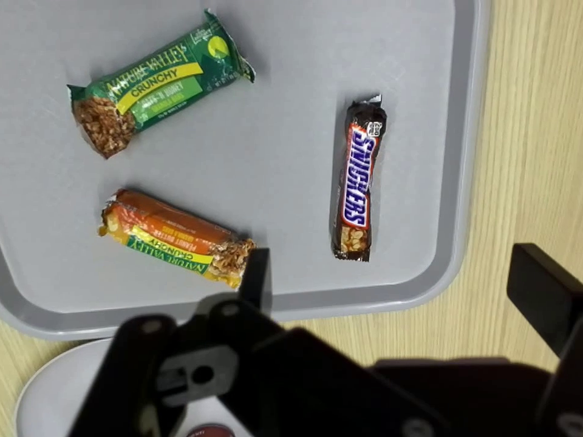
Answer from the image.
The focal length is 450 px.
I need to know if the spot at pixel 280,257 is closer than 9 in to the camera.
no
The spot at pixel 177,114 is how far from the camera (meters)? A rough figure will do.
The spot at pixel 177,114 sits about 0.34 m away.
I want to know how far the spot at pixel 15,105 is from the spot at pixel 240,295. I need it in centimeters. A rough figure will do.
30 cm
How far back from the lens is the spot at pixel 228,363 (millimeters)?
Its depth is about 117 mm.
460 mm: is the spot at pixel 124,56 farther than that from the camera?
no
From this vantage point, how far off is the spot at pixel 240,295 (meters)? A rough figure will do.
0.13 m or so.
